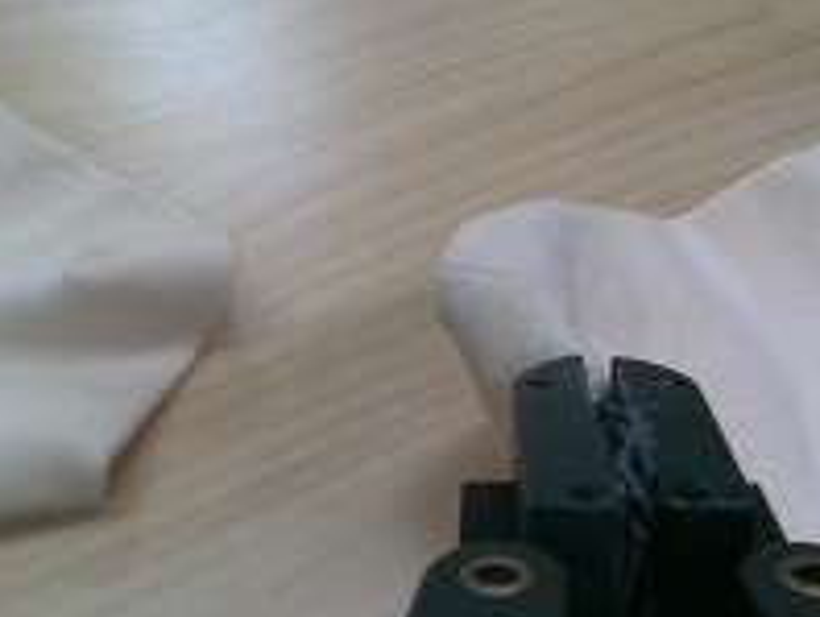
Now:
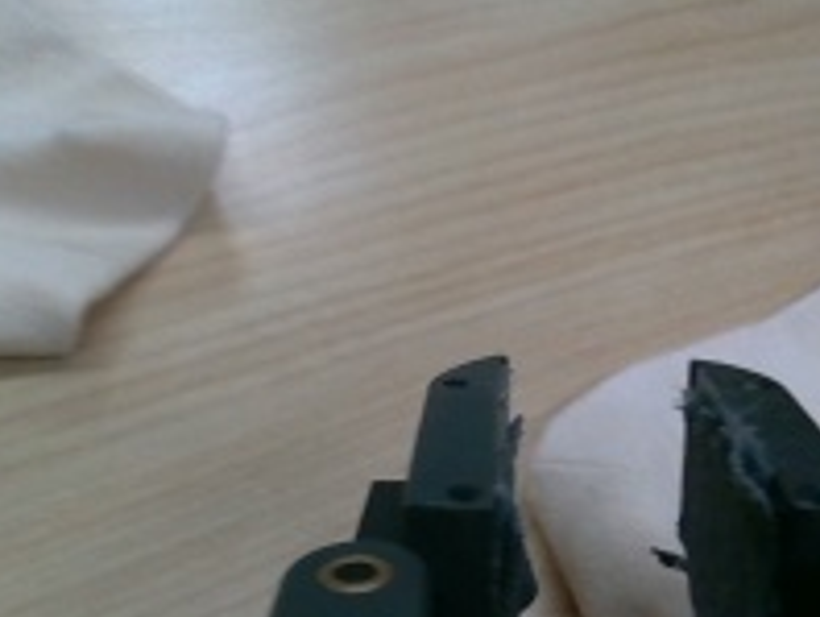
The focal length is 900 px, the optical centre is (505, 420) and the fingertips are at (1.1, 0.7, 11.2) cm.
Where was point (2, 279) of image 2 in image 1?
[24, 438]
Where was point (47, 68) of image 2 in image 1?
[52, 188]
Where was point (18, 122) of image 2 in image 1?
[27, 256]
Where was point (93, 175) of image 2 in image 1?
[104, 312]
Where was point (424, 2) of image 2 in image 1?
[428, 58]
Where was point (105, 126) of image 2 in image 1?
[112, 263]
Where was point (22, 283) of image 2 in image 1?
[44, 441]
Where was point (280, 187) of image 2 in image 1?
[295, 290]
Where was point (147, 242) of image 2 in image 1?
[165, 373]
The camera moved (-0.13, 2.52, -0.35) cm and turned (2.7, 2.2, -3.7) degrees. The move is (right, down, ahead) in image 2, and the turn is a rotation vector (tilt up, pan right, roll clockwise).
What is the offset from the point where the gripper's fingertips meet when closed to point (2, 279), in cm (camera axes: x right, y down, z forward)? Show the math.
In image 1: (24, 438)
Lens distortion: small
Without the rotation = (24, 438) rotated by (-2.7, -2.2, 3.7) degrees = (-24, 448)
Disparity in y = 448 - 279 = 169 px
Pixels from centre = 448 - 420 = 28 px
Depth = (focal length · move down - pixels from centre · move ahead) / disparity = (900 · 2.52 - 28 · (-0.35)) / 169 = (2268 - (-9.8)) / 169 = 2277.8 / 169 = 13.5 cm
Right of the camera = (x - centre x) · depth / focal length = (2 - 505) · 13.5 / 900 = -7.5 cm
Down from the camera = (y - centre y) · depth / focal length = (279 - 420) · 13.5 / 900 = -2.1 cm
Offset = (right, down, depth) - fingertips = (-7.5, -2.1, 13.5) - (1.1, 0.7, 11.2) = (-8.6, -2.8, 2.3) cm
Would the fingertips close on that exact spot? no
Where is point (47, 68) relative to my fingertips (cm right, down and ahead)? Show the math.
In image 1: (52, 188)
Lens distortion: small
Without the rotation = (52, 188) rotated by (-2.7, -2.2, 3.7) degrees = (28, 199)
Disparity in y = 199 - 68 = 131 px
Pixels from centre = 199 - 420 = -221 px
Depth = (focal length · move down - pixels from centre · move ahead) / disparity = (900 · 2.52 - (-221) · (-0.35)) / 131 = (2268 - 77.35) / 131 = 2190.65 / 131 = 16.7 cm
Right of the camera = (x - centre x) · depth / focal length = (47 - 505) · 16.7 / 900 = -8.5 cm
Down from the camera = (y - centre y) · depth / focal length = (68 - 420) · 16.7 / 900 = -6.5 cm
Offset = (right, down, depth) - fingertips = (-8.5, -6.5, 16.7) - (1.1, 0.7, 11.2) = (-9.6, -7.2, 5.5) cm
Would the fingertips close on that exact spot? no
